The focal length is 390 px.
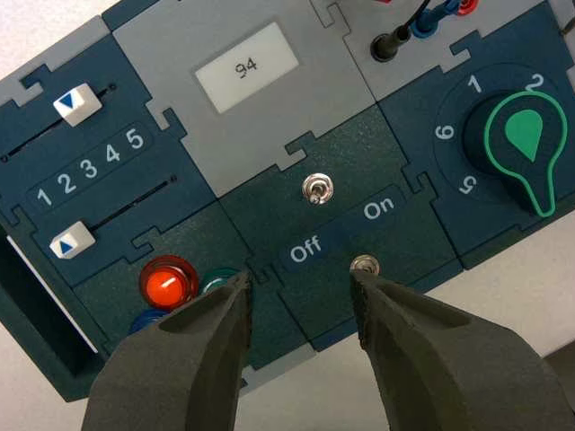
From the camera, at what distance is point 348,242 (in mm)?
224

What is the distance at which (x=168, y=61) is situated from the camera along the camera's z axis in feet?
0.656

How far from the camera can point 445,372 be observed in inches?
3.02

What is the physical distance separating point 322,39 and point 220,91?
5.9cm

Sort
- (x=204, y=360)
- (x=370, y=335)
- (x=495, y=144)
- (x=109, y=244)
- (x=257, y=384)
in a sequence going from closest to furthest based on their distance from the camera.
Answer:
(x=204, y=360), (x=370, y=335), (x=495, y=144), (x=109, y=244), (x=257, y=384)

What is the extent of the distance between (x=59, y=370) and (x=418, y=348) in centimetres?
23.0

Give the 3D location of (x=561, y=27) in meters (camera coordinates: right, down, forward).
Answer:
(0.143, -0.099, 0.206)

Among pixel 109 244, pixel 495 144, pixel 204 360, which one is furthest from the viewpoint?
pixel 109 244

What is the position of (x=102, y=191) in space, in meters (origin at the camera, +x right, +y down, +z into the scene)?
(-0.102, -0.013, 0.211)

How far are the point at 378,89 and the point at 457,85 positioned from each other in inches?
1.68

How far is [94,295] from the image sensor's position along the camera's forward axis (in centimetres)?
22.3

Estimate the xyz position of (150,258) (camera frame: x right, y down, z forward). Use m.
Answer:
(-0.078, 0.024, 0.220)

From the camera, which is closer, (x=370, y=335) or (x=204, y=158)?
(x=370, y=335)

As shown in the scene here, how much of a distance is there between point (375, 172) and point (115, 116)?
144 mm

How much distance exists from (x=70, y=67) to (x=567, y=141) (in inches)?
10.67

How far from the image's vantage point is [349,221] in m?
0.221

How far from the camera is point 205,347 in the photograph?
0.261ft

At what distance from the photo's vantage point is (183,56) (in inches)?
7.88

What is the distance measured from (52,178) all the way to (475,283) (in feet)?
1.051

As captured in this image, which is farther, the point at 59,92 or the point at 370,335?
the point at 59,92

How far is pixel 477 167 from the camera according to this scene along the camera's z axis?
214mm

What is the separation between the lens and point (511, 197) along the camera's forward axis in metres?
0.223

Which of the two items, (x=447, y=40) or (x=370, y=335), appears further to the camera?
(x=447, y=40)
